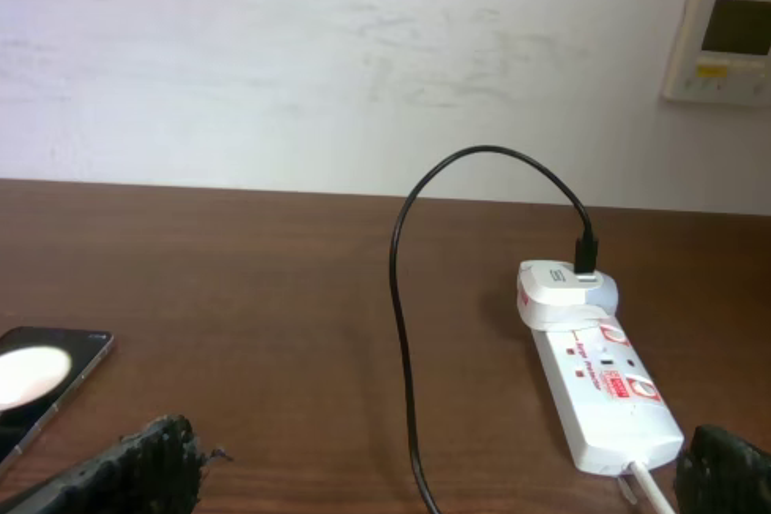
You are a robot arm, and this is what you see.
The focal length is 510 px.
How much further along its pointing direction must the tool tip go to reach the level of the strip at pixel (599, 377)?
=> Close to 0.201 m.
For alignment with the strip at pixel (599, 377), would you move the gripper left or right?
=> Easy: right.
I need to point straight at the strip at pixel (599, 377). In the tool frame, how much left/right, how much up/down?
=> It's 0.100 m to the right and 0.139 m down in the gripper's frame.
